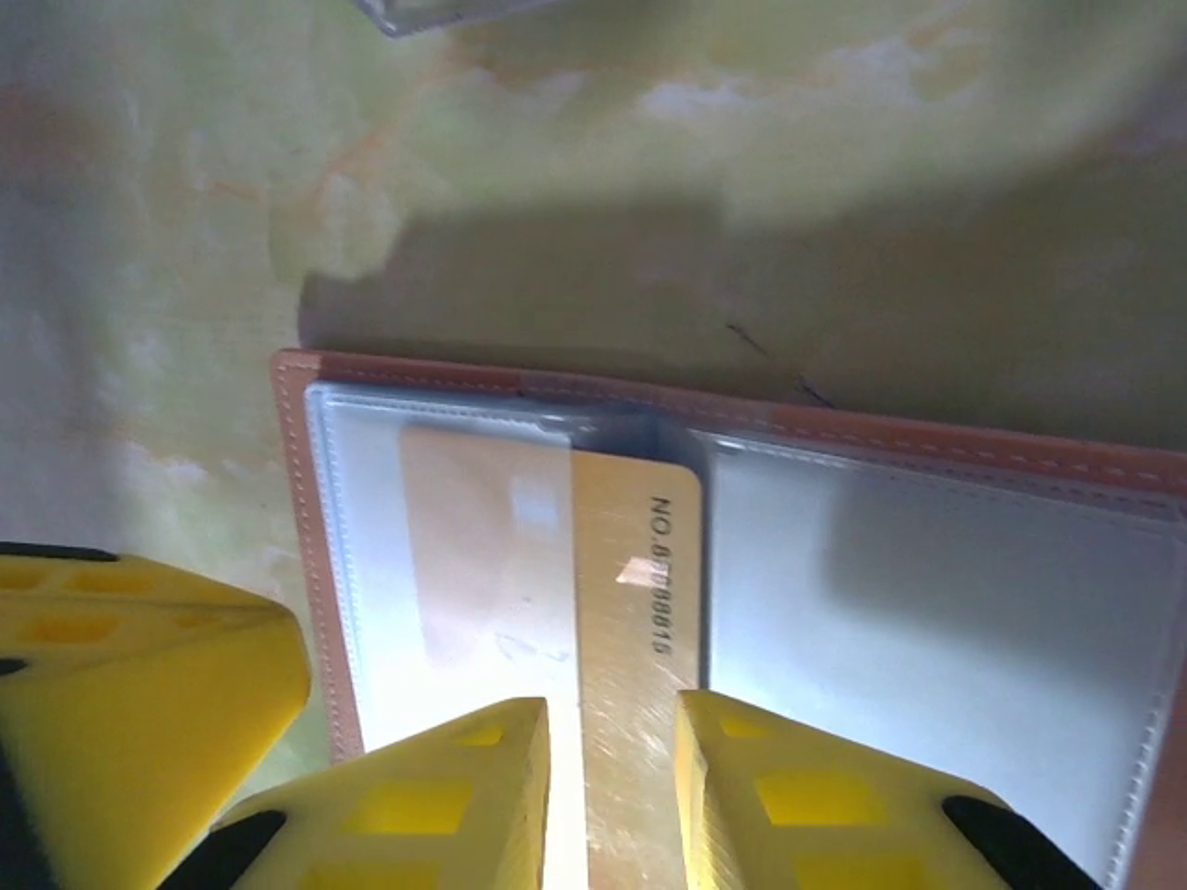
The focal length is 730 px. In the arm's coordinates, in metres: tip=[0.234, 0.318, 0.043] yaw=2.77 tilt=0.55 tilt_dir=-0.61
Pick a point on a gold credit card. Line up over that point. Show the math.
Gold credit card: pixel (631, 596)
Spot straight below the gripper: (674, 656)
Error right in the picture ≈ -0.006 m
Error up in the picture ≈ 0.008 m
Picture right, in the arm's axes = (cos(yaw), sin(yaw)) = (cos(2.77), sin(2.77)) = (-0.932, 0.363)
Picture up, in the arm's axes = (-sin(yaw), cos(yaw)) = (-0.363, -0.932)
Move = error right · picture right + error up · picture up = -0.006 · (-0.932, 0.363) + 0.008 · (-0.363, -0.932) = (0.003, -0.010) m
New position = tip + move = (0.234, 0.318) + (0.003, -0.010) = (0.237, 0.308) m
Distance to move = √(0.003² + (-0.010)²) = 0.010 m
Already lined up (within 0.02 m)? 0.010 < 0.02, so yes
